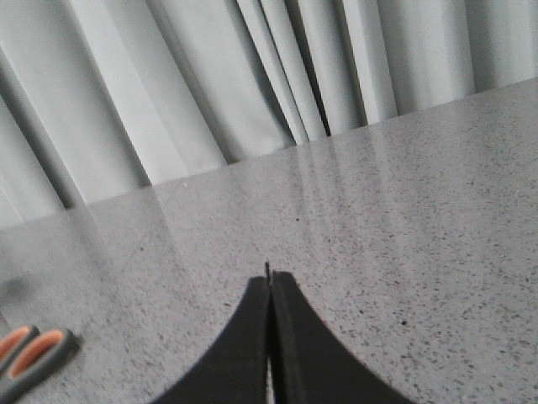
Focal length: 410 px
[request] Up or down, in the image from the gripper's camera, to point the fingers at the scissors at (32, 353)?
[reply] Should be down.
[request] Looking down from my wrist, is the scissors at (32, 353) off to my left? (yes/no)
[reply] yes
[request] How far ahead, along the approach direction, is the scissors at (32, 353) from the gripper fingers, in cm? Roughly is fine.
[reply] 15 centimeters from the fingertips.
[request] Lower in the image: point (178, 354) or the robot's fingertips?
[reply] Point (178, 354) is lower in the image.
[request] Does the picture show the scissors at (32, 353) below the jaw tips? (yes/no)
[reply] Yes.
